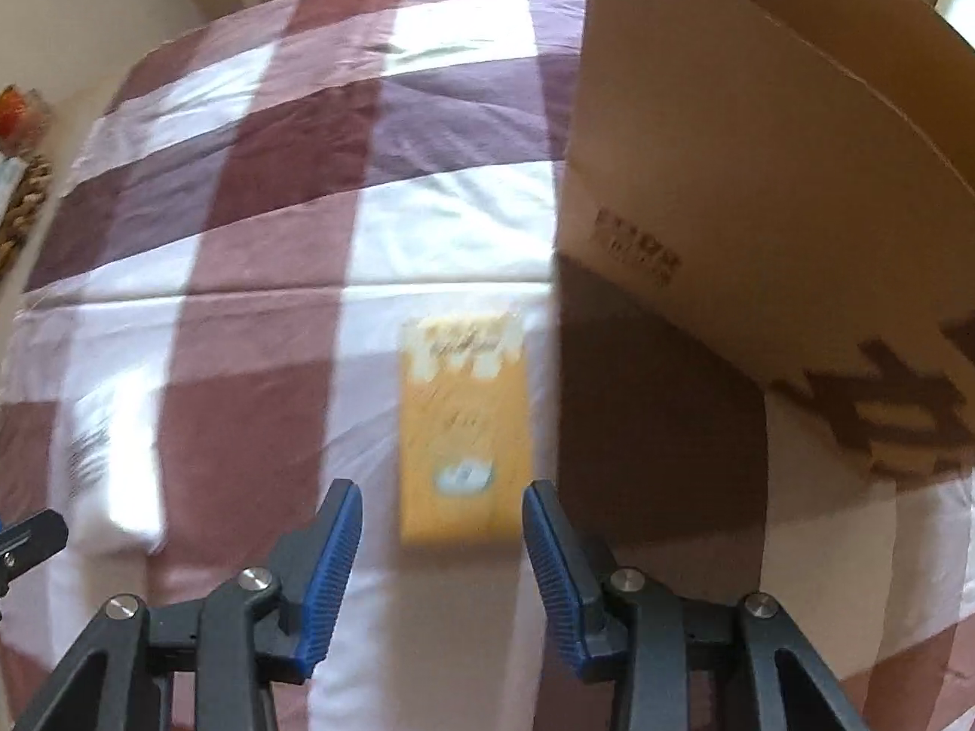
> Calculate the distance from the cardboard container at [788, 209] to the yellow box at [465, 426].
Roughly 12.5 cm in a straight line.
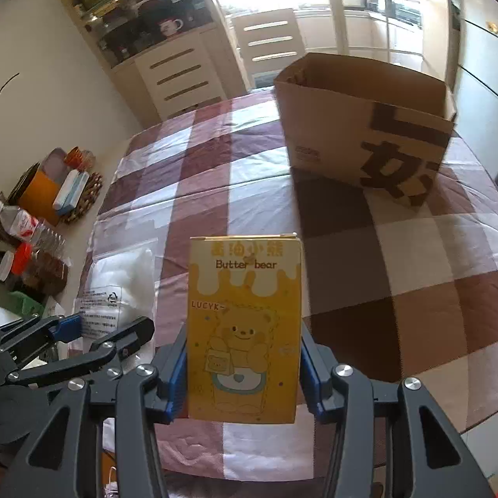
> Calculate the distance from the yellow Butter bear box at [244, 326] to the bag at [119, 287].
Roughly 10.3 cm in a straight line.
